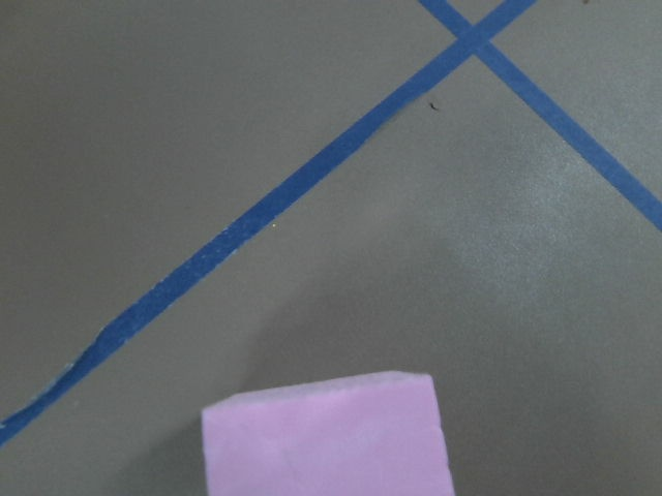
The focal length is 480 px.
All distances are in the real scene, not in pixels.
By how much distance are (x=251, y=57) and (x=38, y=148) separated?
9.8 centimetres

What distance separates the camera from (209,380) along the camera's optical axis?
18.1 cm

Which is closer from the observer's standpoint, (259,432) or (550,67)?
(259,432)

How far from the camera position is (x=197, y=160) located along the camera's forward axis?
200mm

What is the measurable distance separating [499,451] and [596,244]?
9.4 centimetres

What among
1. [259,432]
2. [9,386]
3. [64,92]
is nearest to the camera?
[259,432]

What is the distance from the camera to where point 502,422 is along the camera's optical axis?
0.183 metres

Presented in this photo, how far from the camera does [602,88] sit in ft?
0.713

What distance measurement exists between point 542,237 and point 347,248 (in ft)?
0.271

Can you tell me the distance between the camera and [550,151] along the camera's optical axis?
8.24 inches

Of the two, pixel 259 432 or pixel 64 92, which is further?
pixel 64 92

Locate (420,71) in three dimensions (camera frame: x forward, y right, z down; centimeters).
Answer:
(21.5, 4.0, -7.9)

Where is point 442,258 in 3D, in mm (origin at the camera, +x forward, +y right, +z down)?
(196, 46, 5)

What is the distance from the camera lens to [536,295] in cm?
19.5

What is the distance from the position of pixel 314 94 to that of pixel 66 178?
11.0 centimetres

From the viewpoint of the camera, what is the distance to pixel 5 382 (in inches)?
6.98

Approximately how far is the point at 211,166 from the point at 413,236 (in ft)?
0.292

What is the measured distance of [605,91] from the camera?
217 millimetres

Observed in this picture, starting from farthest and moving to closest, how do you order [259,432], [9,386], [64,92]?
[64,92] → [9,386] → [259,432]

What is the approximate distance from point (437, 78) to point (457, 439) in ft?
0.502

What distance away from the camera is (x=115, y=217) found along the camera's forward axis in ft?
0.634

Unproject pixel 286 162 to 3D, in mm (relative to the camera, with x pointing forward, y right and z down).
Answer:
(202, -19, -35)
